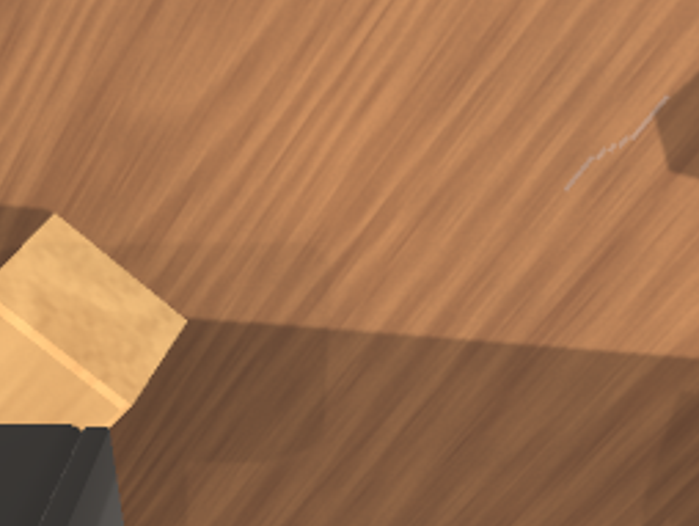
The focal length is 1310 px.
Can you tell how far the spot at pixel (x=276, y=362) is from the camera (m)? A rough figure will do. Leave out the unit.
0.22
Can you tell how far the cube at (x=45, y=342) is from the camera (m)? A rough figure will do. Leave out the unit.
0.19
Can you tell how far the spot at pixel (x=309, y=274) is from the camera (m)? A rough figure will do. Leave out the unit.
0.21
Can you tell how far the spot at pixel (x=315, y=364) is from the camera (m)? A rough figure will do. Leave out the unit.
0.22
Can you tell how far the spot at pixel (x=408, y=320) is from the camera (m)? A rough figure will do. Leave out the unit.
0.21
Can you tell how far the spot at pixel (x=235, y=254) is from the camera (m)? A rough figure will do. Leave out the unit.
0.21
